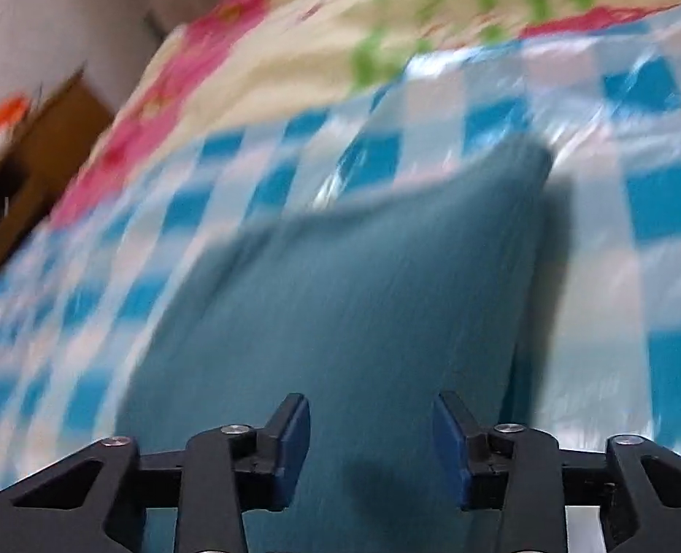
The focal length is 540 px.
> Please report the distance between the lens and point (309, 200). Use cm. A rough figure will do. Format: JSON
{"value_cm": 45}
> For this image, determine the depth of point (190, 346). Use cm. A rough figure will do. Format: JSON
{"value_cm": 30}
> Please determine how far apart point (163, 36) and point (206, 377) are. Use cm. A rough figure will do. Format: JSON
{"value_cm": 240}
